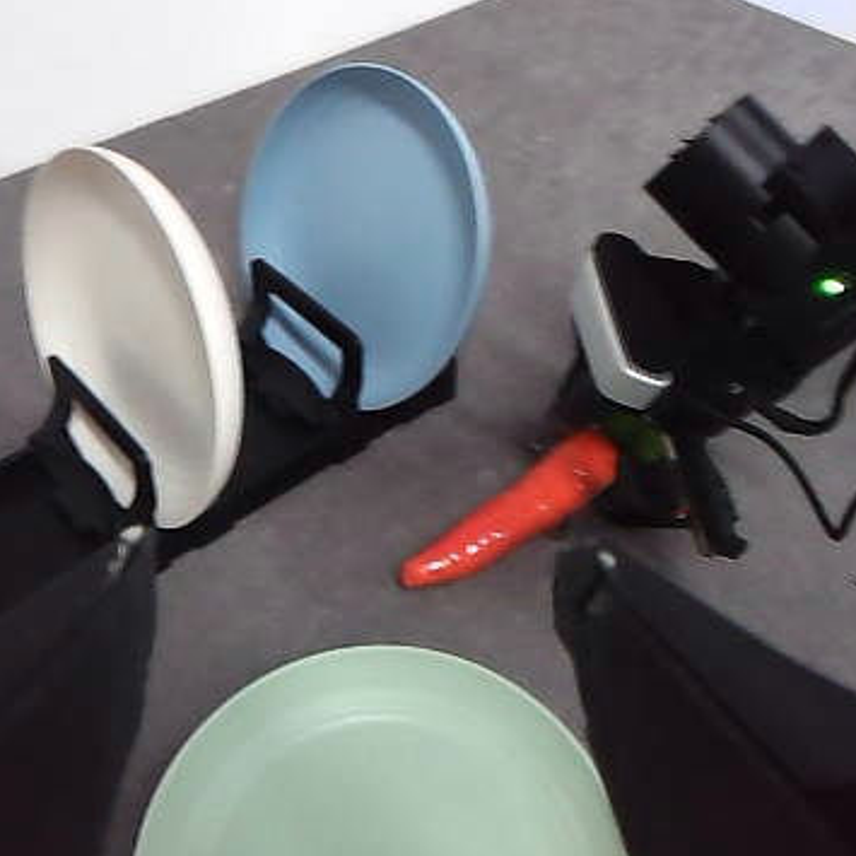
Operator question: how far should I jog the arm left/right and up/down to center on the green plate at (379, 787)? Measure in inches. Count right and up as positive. (0.3, -11.4)
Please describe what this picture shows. A robot's wrist camera views a grey surface with a cream plate and a blue plate standing in a black rack, a green plate in the foreground, and a red pepper beside a second black robotic device.
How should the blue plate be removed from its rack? Grip the rim and lift gently.
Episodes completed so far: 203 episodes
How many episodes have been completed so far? A total of 203 episodes have been completed so far.
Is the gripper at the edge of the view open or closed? The gripper is open.
